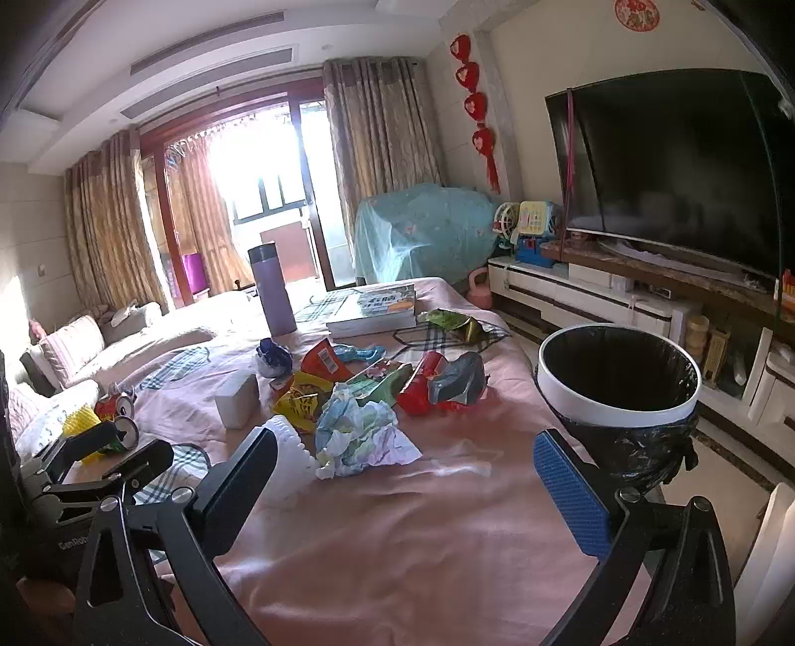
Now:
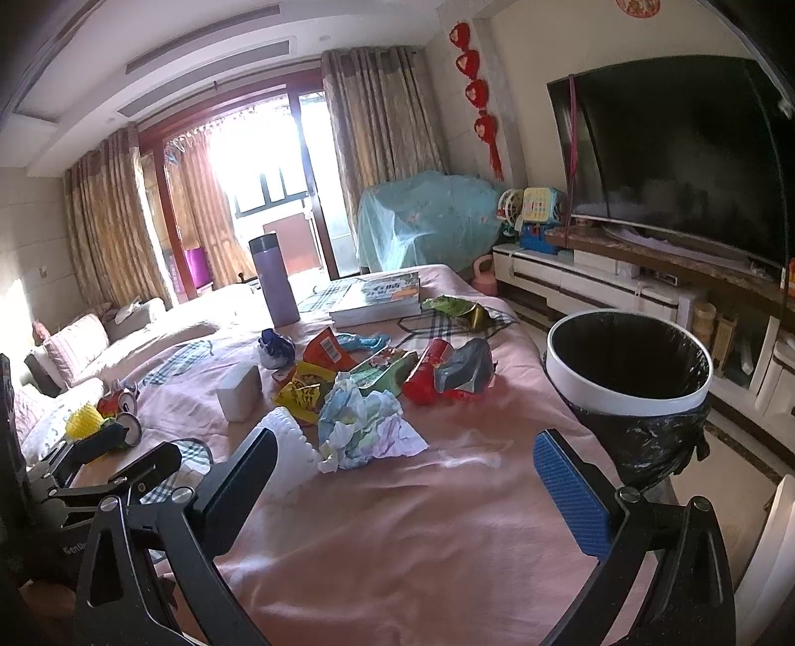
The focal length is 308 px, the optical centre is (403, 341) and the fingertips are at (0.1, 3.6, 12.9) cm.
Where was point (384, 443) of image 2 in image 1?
[379, 452]
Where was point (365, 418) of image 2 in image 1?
[361, 427]
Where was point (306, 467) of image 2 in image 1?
[304, 473]
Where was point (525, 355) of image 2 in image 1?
[518, 368]
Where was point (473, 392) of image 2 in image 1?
[466, 404]
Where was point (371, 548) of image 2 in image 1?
[368, 551]
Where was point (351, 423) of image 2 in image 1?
[348, 431]
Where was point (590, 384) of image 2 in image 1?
[580, 397]
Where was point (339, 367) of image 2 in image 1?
[336, 378]
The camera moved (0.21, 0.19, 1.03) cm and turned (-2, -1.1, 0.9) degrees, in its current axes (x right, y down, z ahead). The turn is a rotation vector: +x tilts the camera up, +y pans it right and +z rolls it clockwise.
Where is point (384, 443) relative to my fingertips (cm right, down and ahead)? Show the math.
Same point in image 1: (379, 452)
Lens distortion: small
Without the rotation = (379, 452) rotated by (2, 1.1, -0.9) degrees = (387, 440)
Parallax in x = 387 - 384 = 3 px, too small to triangulate
Estimated depth ≈ 22.3 cm
Right of the camera ≈ -1.5 cm
Down from the camera ≈ 7.7 cm
Offset = (right, down, depth) - fingertips = (-1.5, 7.7, 22.3) - (0.1, 3.6, 12.9) = (-1.6, 4.1, 9.4) cm
Between the fingers? no
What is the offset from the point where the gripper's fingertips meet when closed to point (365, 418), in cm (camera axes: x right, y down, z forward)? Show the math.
Same point in image 1: (361, 427)
Lens distortion: small
Without the rotation = (361, 427) rotated by (2, 1.1, -0.9) degrees = (369, 416)
Parallax in x = 369 - 365 = 4 px, too small to triangulate
Estimated depth ≈ 23.1 cm
Right of the camera ≈ -3.0 cm
Down from the camera ≈ 5.9 cm
Offset = (right, down, depth) - fingertips = (-3.0, 5.9, 23.1) - (0.1, 3.6, 12.9) = (-3.1, 2.3, 10.2) cm
Between the fingers? no
